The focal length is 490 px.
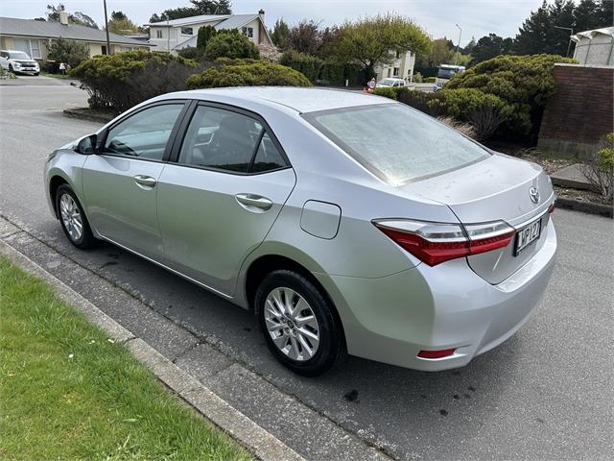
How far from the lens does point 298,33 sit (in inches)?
2005

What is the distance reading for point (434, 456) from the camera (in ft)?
7.86

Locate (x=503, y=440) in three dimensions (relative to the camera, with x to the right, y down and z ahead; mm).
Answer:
(1005, 1074, 2504)

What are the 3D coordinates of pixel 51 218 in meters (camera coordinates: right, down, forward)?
(-3.07, -0.14, 5.87)

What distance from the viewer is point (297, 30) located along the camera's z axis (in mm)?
51125

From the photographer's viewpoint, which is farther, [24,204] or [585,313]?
[24,204]

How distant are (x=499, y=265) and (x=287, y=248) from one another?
43.5 inches

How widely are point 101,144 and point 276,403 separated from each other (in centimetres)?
274

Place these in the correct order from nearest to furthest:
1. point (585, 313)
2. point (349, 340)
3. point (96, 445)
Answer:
1. point (96, 445)
2. point (349, 340)
3. point (585, 313)

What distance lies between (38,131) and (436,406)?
13.5 m

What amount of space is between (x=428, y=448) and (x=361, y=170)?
4.77ft

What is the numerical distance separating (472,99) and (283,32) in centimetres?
5703

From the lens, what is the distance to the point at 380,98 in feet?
12.2

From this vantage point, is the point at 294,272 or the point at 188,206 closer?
the point at 294,272

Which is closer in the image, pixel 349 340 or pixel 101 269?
pixel 349 340

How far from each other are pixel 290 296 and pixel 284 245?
33 centimetres

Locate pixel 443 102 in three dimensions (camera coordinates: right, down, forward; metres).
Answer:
(2.85, -2.67, 10.20)

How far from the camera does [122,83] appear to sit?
53.8ft

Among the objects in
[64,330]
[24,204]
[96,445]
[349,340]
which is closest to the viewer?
[96,445]

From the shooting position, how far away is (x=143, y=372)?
2.76 m

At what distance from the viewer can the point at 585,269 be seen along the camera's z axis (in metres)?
4.74

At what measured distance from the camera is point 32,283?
3.78m

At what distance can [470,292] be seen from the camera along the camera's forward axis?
2.32 meters
